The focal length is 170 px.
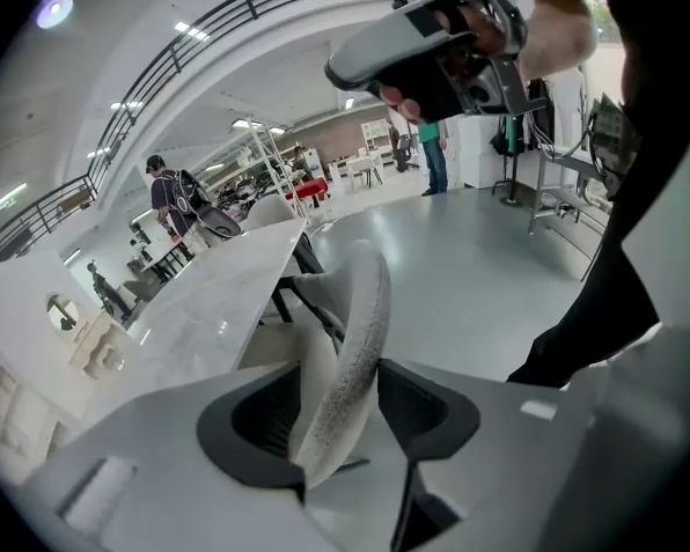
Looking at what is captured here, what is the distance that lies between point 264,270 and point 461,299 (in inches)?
48.09

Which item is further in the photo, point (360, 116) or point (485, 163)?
point (360, 116)

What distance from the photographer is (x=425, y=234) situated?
1.761 m

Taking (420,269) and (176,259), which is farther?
(176,259)

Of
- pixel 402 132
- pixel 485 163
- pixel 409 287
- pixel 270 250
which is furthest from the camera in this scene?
pixel 402 132

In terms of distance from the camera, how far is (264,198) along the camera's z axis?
0.922m

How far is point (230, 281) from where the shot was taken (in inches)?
15.12

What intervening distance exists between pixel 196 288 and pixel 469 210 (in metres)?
2.618

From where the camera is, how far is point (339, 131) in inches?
231.84

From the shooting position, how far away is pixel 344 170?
22.432ft

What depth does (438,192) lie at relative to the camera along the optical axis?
2676 mm

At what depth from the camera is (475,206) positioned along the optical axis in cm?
187.7

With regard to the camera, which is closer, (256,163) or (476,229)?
(476,229)

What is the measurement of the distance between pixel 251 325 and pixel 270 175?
110.74 inches

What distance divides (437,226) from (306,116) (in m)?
6.742

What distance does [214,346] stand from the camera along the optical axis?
232 millimetres

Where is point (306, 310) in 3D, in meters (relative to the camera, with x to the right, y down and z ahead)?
(-0.318, 0.286, 1.390)

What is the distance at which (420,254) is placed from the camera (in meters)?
1.552

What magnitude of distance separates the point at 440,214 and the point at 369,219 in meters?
0.966

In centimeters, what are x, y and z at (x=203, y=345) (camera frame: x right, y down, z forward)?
(-24.6, 12.2, 23.9)

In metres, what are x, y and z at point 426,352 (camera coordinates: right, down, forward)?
(0.472, 0.440, 0.909)

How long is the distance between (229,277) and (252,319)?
0.220 m

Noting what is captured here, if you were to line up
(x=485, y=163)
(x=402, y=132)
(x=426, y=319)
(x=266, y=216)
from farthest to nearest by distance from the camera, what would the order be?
(x=402, y=132)
(x=485, y=163)
(x=426, y=319)
(x=266, y=216)
